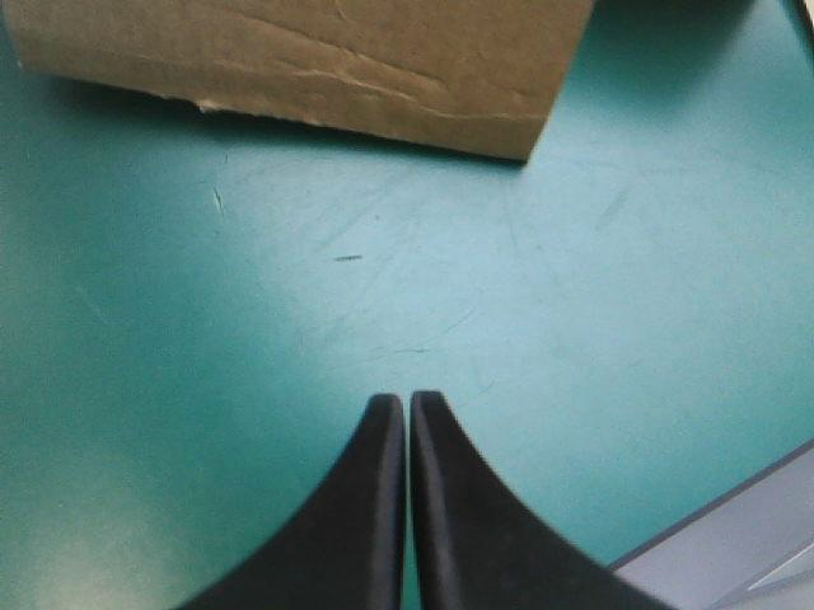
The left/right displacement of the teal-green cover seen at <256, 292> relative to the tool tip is 4.9 cm to the left.
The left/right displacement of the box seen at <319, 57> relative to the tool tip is 2.6 cm to the left.
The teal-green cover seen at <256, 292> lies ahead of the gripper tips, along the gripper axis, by 9.4 cm.
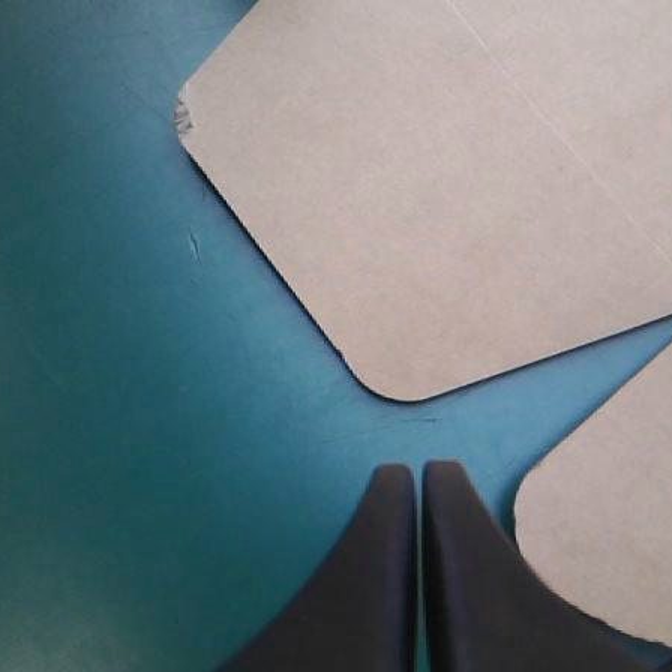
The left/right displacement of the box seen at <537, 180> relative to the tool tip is 3.9 cm to the right.
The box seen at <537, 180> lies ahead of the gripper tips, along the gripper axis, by 13.1 cm.
